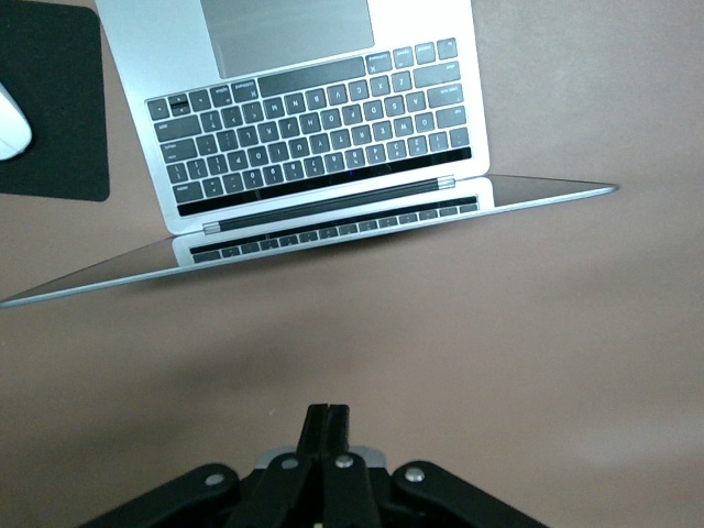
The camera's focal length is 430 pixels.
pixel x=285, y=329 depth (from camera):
0.42 m
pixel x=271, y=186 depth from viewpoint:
0.38 m
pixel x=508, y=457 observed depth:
0.46 m
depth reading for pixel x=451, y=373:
0.44 m
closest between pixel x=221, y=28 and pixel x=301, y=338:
pixel x=221, y=28
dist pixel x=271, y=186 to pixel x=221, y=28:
0.13 m
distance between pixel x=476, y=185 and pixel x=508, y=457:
0.30 m
